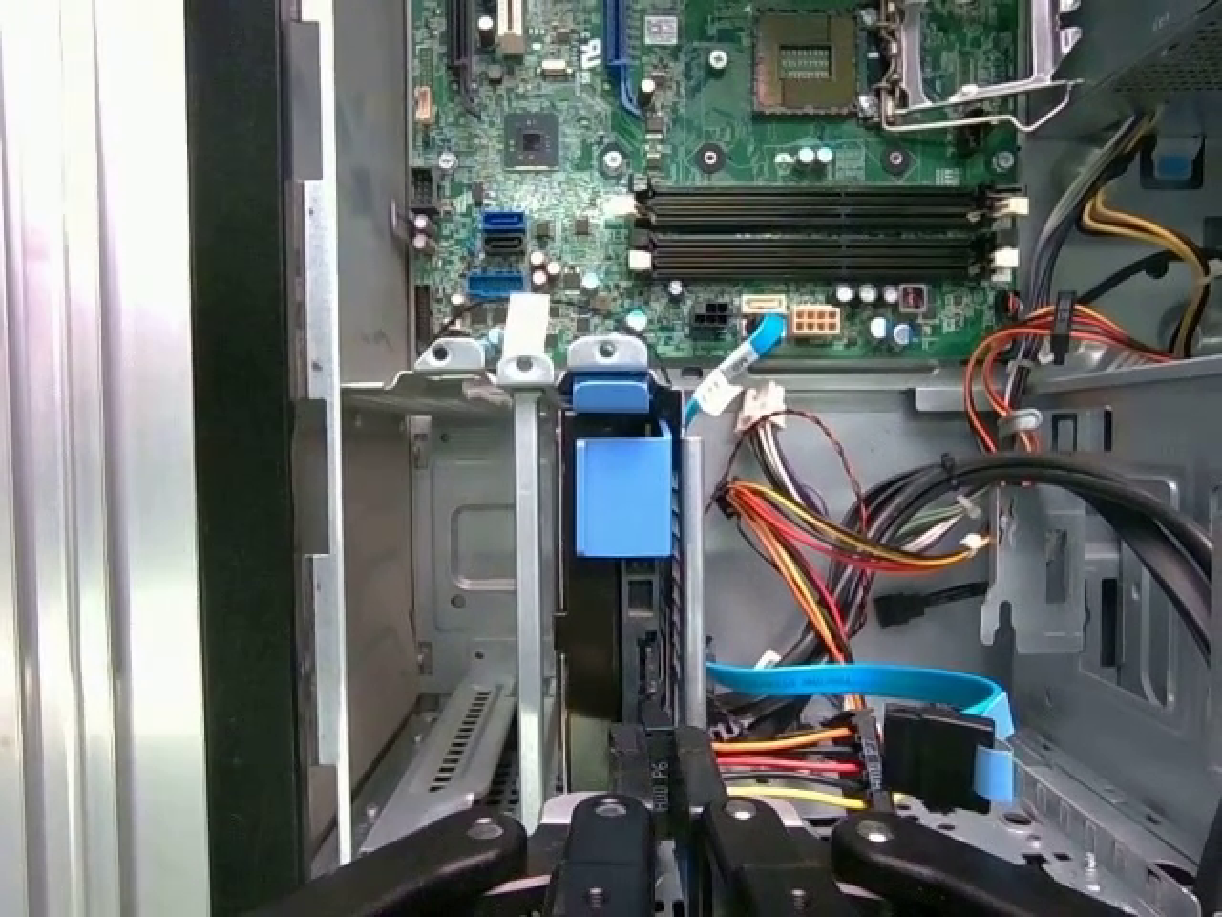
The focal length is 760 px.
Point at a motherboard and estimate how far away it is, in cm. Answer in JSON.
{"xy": [684, 170], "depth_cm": 30.1}
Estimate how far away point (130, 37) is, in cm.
31.3
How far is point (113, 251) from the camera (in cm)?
31.8
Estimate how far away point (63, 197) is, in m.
0.316
